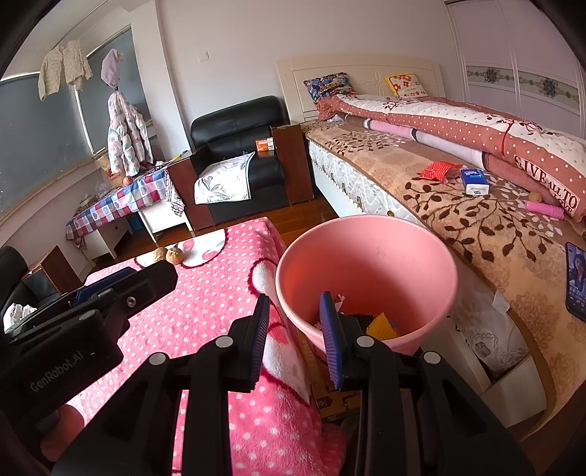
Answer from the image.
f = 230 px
The bin at x=366, y=253 is less than 20 cm from camera, true? True or false?
False.

Depth estimate for point x=266, y=56, please.
About 147.2 cm.

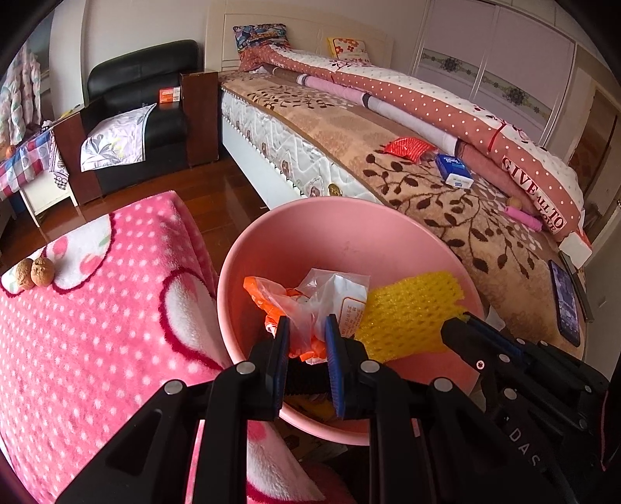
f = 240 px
Point x=439, y=378 is less than 10 cm from camera, true? True or false?
True.

Depth estimate for the bed at x=446, y=202, please.
About 31.9 cm.

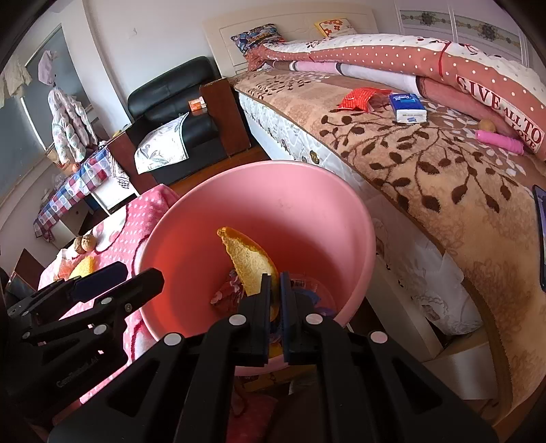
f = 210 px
The orange peel at x=249, y=262 is less than 9.1 cm from camera, true? True or false?
False.

Depth estimate for point x=230, y=158, please.
About 137.0 cm.

